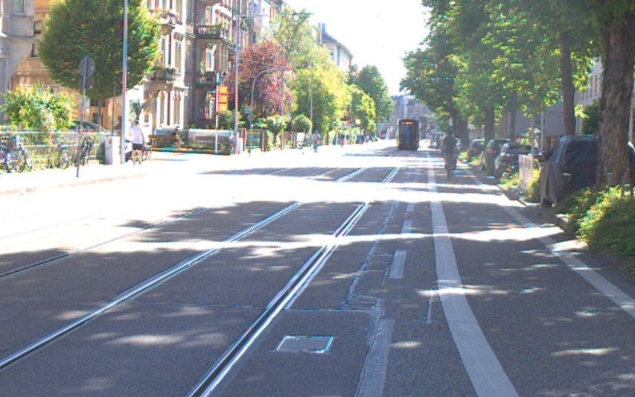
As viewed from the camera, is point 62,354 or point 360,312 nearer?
point 62,354

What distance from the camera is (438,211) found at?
22805 mm

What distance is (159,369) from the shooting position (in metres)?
7.57

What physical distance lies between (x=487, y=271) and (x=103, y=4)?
46040mm

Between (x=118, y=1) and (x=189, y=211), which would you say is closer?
(x=189, y=211)

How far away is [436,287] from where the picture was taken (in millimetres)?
11876

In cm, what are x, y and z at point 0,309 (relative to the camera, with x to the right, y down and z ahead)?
(-257, 86, 987)

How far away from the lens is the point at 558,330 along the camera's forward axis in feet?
31.0

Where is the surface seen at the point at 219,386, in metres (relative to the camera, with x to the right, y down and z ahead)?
(-0.57, 1.05, 7.14)

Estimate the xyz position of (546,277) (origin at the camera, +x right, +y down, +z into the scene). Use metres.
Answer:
(2.45, 0.80, 12.86)

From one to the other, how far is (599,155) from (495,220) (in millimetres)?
2917

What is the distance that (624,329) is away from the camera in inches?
374

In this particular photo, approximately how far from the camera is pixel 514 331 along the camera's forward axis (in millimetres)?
9283

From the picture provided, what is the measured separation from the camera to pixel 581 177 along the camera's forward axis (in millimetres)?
25535

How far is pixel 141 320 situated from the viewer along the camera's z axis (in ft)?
31.3

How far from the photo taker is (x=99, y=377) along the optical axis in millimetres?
7275

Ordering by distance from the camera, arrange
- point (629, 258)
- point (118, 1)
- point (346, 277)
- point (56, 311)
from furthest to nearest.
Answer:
point (118, 1) → point (629, 258) → point (346, 277) → point (56, 311)

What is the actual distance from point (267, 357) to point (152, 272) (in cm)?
465

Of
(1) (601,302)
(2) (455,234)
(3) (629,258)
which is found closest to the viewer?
(1) (601,302)

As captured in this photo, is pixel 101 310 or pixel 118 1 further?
pixel 118 1

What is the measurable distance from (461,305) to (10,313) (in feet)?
12.6

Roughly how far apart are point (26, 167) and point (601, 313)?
2733cm

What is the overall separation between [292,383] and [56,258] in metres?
6.79
